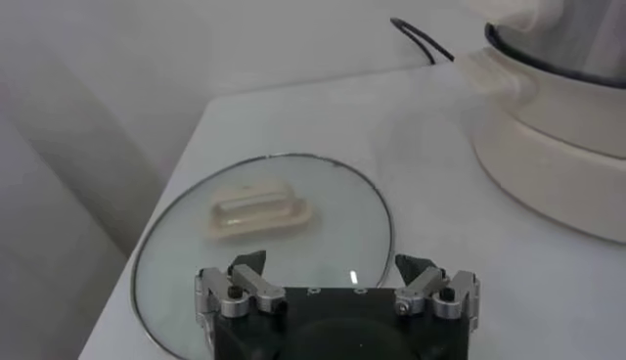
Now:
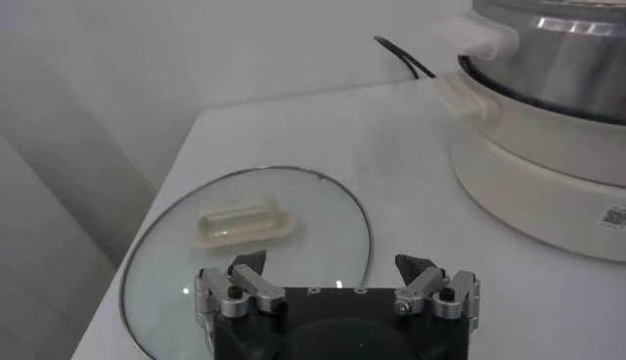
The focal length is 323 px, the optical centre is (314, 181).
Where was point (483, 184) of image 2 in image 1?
[512, 169]
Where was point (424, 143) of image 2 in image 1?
[444, 128]
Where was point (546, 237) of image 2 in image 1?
[582, 224]
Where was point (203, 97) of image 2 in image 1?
[213, 85]
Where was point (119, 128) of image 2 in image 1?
[129, 118]
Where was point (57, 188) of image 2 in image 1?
[68, 179]
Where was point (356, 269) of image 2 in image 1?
[377, 257]
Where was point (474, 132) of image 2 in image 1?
[503, 113]
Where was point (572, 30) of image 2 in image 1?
out of view
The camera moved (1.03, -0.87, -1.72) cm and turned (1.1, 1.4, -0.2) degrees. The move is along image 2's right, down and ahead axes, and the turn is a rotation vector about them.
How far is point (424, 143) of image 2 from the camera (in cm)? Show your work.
Same point in image 1: (444, 128)
Lens distortion: small
Corrected for the turn = (444, 128) rotated by (-1.1, -1.4, 0.2) degrees = (435, 135)
Disparity in x = 435 - 424 = 11 px
Pixels from centre = 435 - 314 = 121 px
Depth = (focal length * move right - pixels from centre * move ahead) / disparity = (323 * 1.03 - 121 * (-1.72)) / 11 = (332.69 - (-208.12)) / 11 = 540.81 / 11 = 49.2 cm
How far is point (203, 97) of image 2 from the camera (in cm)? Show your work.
Same point in image 1: (213, 85)
Lens distortion: small
Corrected for the turn = (213, 85) rotated by (-1.1, -1.4, 0.2) degrees = (205, 91)
Disparity in y = 91 - 97 = -6 px, too small to triangulate
Depth by eye ~ 66.3 cm
